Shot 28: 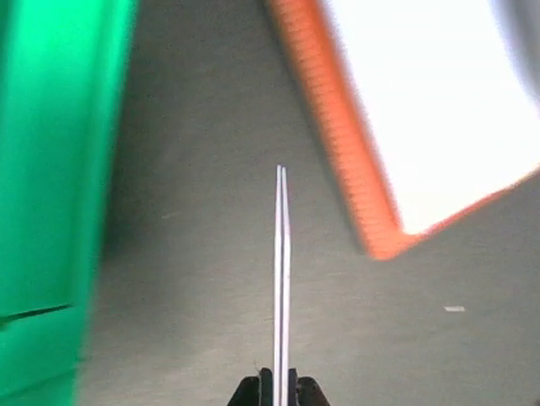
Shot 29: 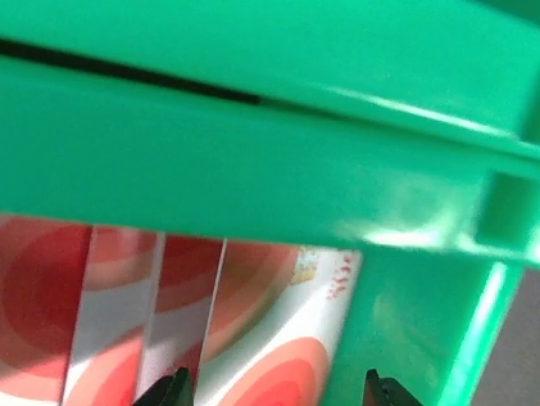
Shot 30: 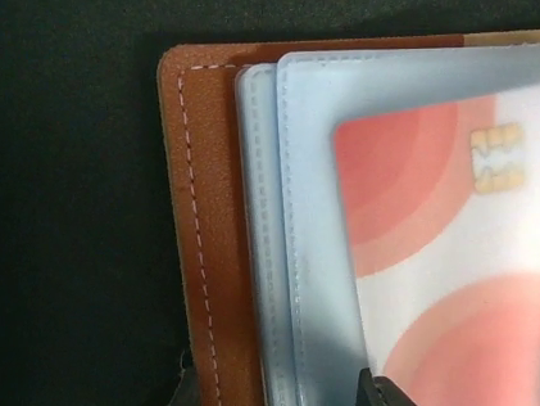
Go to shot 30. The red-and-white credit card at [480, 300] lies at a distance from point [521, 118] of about 34 millimetres.
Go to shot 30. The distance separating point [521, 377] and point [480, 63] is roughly 61 millimetres.
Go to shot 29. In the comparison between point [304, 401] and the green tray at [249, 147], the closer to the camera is the green tray at [249, 147].
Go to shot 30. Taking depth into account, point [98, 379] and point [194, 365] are 18 millimetres apart.
